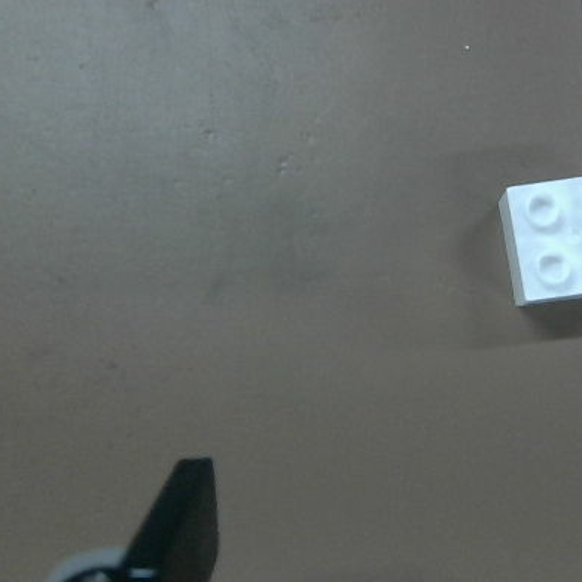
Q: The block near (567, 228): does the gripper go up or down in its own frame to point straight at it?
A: up
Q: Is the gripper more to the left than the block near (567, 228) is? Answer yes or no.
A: yes
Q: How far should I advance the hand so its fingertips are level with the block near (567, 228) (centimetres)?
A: ~3.3 centimetres
